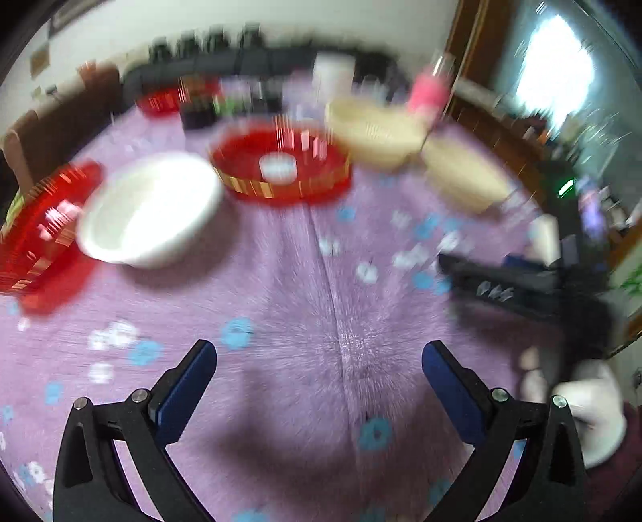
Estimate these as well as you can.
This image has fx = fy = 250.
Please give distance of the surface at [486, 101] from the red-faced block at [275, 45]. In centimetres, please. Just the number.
Not visible.

